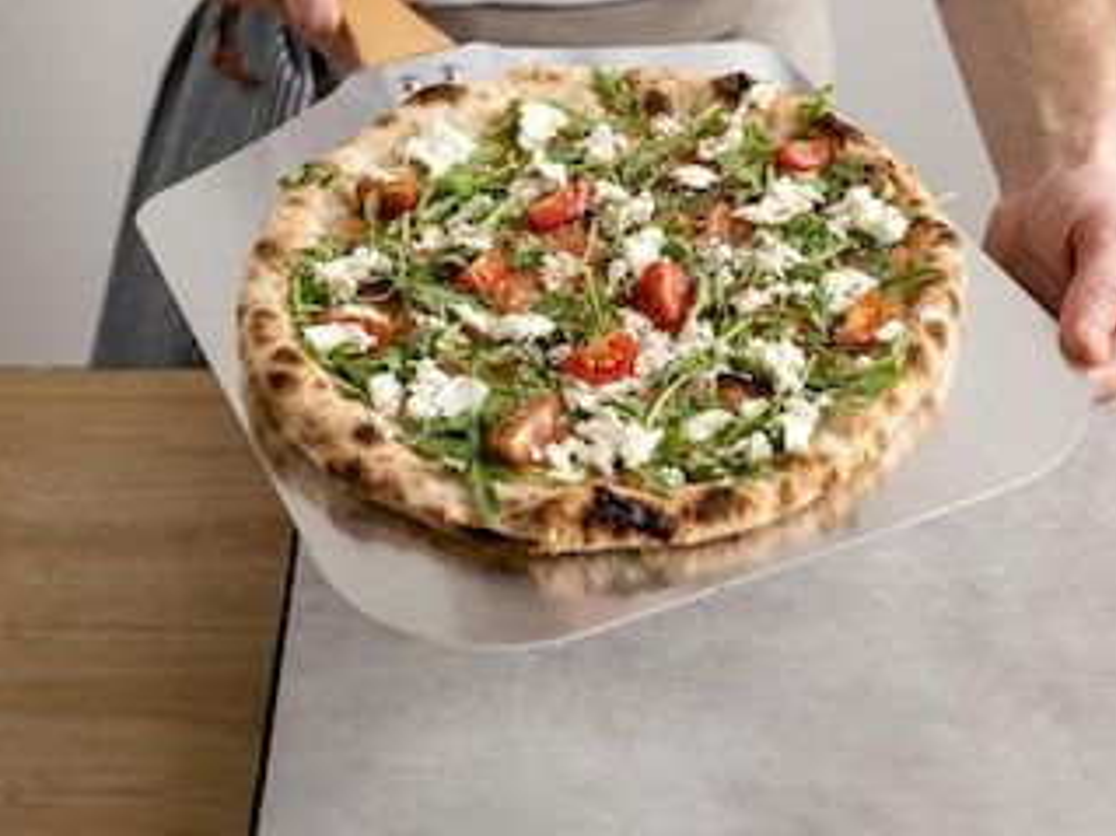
Input: Quick one: depth of the baked pizza crust at [540, 494] in feet?
Output: 5.2 ft, roughly.
Input: Find the distance between the pizza at [603, 306] and the pizza peel at [585, 592]. Report lengths in feet.
Output: About 0.7 ft, straight-line.
Input: If I drew a straight line from pixel [911, 246] to the baked pizza crust at [540, 494], how long would it be in feet?
Output: roughly 0.8 ft
Input: Less than 4 ft between the lens and the pizza at [603, 306]? Write 1 for yes and 0 for no.
Output: 0
Input: Depth reading at the pizza peel at [585, 592] in feet?
Output: 5.1 ft or so.
Input: Find the depth of pixel [806, 599]. Report lengths in feet.
Output: It's about 5.4 ft away.
Input: How far is pixel [837, 288] from me, looking through this camera in feet?
Output: Its depth is about 5.7 ft.
Input: distance camera pixel [1047, 585]
Report lengths in feet.
Output: It's about 5.4 ft away.
